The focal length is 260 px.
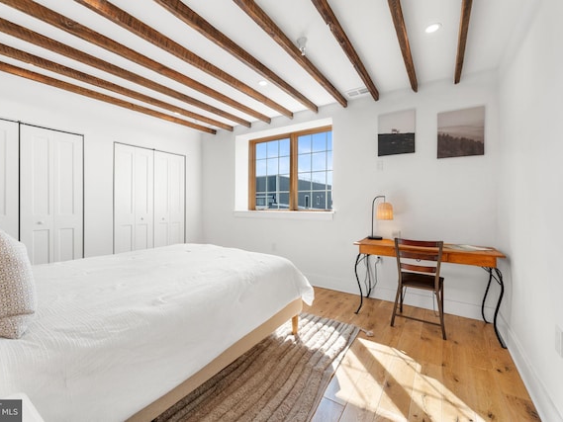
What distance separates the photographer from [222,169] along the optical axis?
4543mm

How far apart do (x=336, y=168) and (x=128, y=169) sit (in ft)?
9.63

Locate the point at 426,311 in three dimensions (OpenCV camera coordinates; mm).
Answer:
(1532, 1068, 2865)

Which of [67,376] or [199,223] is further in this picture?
[199,223]

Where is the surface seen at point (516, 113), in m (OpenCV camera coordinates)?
(1.83, -0.77, 2.15)

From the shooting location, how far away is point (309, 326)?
95.0 inches

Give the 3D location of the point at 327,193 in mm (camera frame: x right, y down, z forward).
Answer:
(642, -255, 3810)

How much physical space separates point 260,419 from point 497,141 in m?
3.06

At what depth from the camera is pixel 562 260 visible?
1380 mm

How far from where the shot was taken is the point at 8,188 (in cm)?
262

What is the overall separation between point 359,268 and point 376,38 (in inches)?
95.2

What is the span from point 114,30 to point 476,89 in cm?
329

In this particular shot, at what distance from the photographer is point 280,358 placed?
190 centimetres

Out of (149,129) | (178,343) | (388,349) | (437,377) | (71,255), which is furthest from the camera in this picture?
(149,129)

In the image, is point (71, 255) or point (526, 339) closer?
point (526, 339)

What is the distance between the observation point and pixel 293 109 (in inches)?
144

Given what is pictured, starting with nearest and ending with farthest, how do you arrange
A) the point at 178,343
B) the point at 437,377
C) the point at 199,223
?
the point at 178,343 → the point at 437,377 → the point at 199,223

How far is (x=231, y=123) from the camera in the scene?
13.9 feet

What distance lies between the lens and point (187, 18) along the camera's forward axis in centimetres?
172

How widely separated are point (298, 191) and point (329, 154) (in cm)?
72

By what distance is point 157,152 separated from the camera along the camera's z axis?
4.07 metres

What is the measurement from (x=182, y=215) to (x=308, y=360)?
3377 millimetres

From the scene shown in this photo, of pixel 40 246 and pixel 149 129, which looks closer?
pixel 40 246
